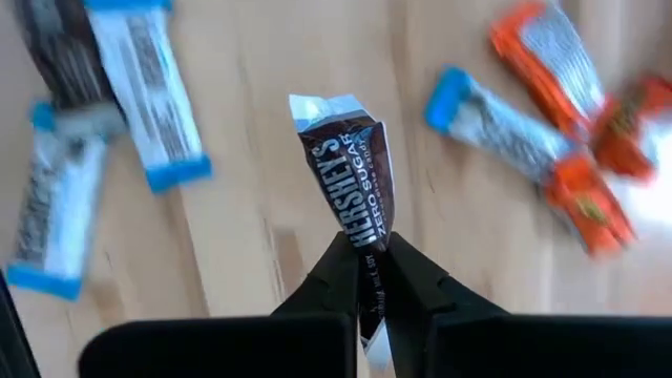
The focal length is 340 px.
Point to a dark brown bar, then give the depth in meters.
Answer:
(351,184), 0.084 meters

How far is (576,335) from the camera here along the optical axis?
3.5cm

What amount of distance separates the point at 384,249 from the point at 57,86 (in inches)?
6.42

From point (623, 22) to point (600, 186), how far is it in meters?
0.098

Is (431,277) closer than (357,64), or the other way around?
(431,277)

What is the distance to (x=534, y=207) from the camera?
216 millimetres

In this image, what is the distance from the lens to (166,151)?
0.161 metres

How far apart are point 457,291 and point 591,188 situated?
0.181 m

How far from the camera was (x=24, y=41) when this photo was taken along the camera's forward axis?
0.147 metres

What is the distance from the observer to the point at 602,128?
0.675ft

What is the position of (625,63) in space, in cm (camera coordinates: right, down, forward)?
(17.3, -7.7, 20.6)

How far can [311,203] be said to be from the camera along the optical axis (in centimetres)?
19.2

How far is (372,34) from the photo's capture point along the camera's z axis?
7.05 inches

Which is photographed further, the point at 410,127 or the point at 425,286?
the point at 410,127

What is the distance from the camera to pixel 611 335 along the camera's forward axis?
3.5 centimetres

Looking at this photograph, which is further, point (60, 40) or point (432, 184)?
point (432, 184)

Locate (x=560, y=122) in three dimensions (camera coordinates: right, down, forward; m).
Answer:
(0.130, -0.040, 0.201)

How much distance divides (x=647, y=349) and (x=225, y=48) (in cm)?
18.3
